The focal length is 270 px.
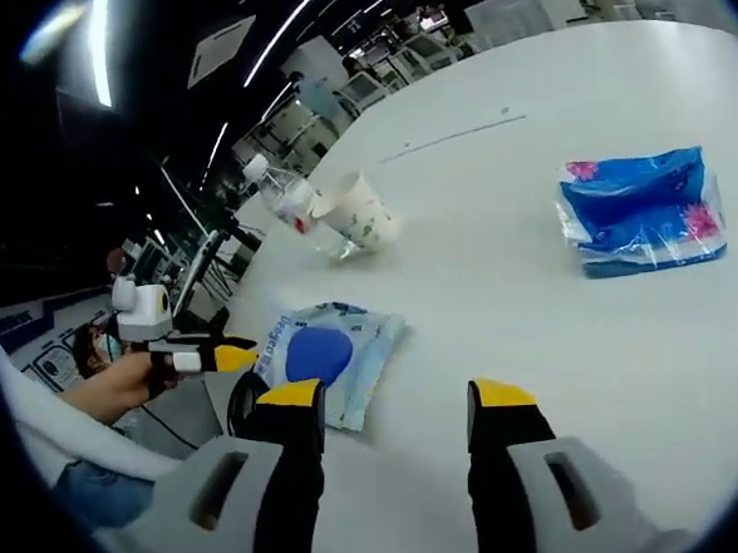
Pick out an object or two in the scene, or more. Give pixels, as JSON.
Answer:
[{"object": "tissue packet", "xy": [644, 208]}]

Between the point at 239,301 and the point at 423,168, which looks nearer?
the point at 423,168

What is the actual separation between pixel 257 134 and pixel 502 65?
5.554m

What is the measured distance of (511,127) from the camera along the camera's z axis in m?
0.268

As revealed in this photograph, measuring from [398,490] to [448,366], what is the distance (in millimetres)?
100

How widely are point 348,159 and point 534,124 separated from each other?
0.502 meters

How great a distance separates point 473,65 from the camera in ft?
1.732

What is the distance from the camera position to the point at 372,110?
3.002ft

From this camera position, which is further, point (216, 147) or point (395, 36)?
point (216, 147)

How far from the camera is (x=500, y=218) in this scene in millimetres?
211

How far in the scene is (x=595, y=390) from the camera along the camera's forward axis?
9.5cm

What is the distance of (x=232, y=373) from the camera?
425 millimetres

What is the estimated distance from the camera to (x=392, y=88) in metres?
2.511

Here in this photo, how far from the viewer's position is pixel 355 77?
7.555ft

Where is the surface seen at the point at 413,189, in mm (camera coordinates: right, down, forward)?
(59, -116, 338)

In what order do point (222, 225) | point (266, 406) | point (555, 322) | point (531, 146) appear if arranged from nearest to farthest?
point (266, 406) < point (555, 322) < point (531, 146) < point (222, 225)

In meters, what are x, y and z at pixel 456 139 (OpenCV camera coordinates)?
(0.127, -0.203, 0.341)

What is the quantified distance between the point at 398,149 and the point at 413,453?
47.6 cm
